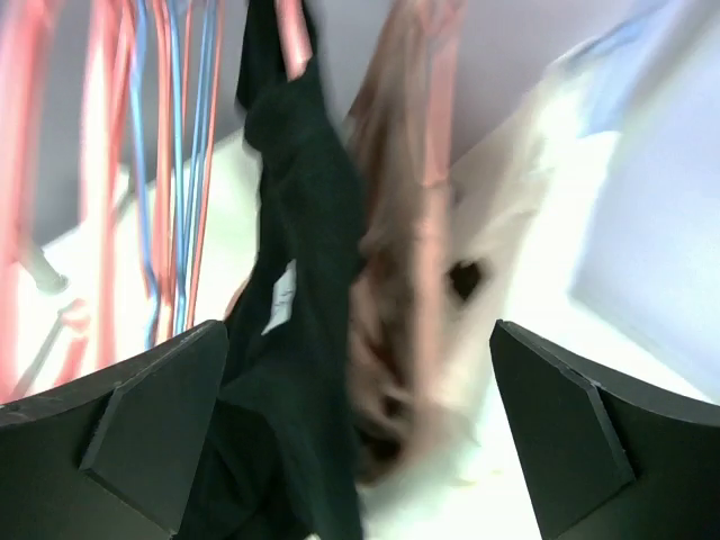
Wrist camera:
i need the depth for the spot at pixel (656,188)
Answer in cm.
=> 46.0 cm
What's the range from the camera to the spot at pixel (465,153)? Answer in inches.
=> 24.1 in
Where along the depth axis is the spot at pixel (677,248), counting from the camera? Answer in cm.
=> 48.1 cm
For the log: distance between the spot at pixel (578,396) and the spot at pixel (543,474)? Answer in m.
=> 0.030 m
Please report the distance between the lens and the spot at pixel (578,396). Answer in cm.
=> 9.0 cm
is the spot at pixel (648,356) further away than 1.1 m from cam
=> no
